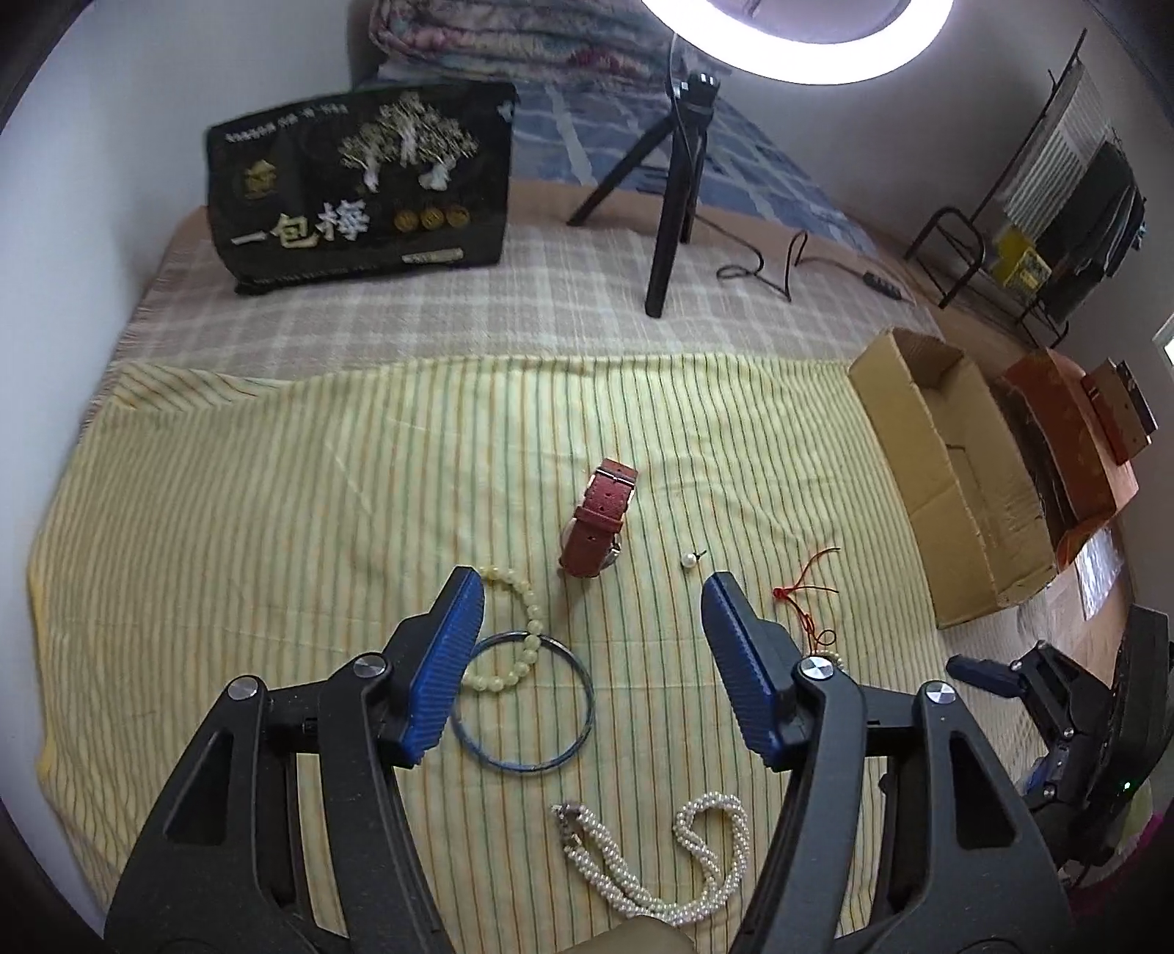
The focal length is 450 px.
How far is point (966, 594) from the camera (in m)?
0.232
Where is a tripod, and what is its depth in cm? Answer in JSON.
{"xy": [698, 91], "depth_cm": 24.1}
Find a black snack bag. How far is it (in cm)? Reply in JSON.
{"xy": [397, 177], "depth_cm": 25.3}
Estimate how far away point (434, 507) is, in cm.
22.9
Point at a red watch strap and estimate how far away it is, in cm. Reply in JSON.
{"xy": [596, 521], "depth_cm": 19.3}
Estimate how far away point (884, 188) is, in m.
1.417
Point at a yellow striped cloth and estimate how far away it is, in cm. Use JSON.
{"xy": [230, 528], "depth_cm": 18.9}
